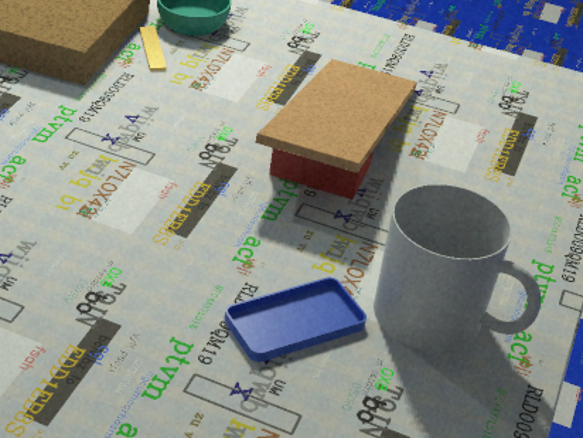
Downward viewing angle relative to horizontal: 39 deg
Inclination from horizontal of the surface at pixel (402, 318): 89 deg
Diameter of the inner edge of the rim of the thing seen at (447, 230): 8.7cm
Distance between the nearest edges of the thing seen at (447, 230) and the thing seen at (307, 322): 1.2cm
